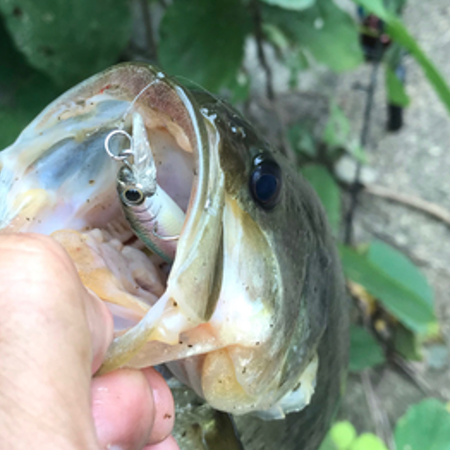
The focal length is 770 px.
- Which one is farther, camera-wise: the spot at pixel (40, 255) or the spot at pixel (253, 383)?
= spot at pixel (253, 383)
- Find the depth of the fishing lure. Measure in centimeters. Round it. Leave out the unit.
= 22
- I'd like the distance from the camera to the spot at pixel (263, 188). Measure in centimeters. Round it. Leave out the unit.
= 25
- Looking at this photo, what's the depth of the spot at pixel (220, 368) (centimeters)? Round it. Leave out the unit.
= 24
